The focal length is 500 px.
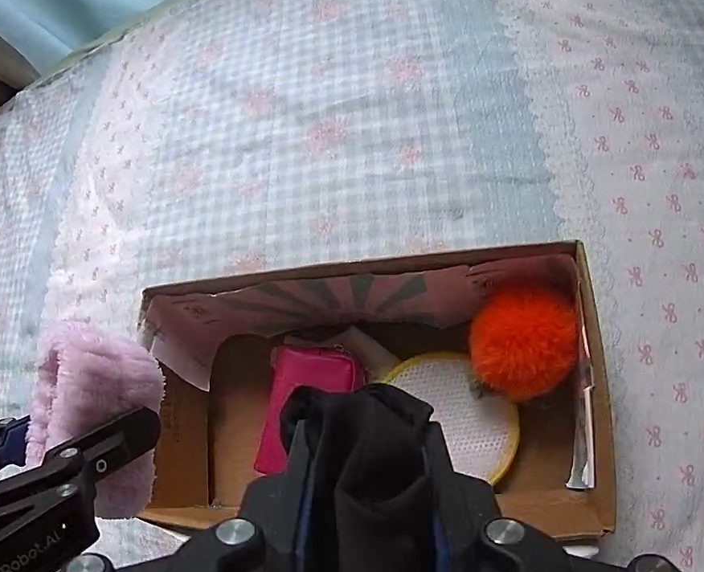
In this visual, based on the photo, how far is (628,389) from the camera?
0.31 m

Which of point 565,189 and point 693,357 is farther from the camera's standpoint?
point 565,189

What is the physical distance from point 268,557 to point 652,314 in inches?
13.54

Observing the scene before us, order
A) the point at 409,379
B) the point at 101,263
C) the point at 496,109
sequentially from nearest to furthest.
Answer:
the point at 409,379 < the point at 496,109 < the point at 101,263

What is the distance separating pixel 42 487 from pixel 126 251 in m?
0.45

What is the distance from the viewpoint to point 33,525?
9.7 centimetres

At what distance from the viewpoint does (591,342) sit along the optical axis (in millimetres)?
242

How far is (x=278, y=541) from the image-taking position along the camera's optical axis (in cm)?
7.5

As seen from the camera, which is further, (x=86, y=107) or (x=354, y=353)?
(x=86, y=107)

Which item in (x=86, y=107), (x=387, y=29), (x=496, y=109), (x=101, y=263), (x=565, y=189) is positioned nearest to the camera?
(x=565, y=189)

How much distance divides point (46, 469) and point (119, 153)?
1.872 feet

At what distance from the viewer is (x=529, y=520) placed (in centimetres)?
24.1

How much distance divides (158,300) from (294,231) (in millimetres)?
144

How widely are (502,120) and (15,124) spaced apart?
0.89 m

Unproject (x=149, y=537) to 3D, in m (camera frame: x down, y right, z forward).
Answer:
(0.235, -0.194, 0.394)

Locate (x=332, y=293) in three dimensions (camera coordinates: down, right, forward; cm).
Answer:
(0.5, -1.3, 33.9)

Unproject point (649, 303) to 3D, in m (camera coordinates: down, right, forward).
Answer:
(0.010, 0.223, 0.322)

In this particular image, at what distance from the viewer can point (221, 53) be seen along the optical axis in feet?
1.93

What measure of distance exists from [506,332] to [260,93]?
1.316 ft

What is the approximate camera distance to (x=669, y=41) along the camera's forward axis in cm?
37.4

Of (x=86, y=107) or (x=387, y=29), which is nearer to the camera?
(x=387, y=29)

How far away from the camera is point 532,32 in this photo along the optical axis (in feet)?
1.42

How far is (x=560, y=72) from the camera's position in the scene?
40.7 cm
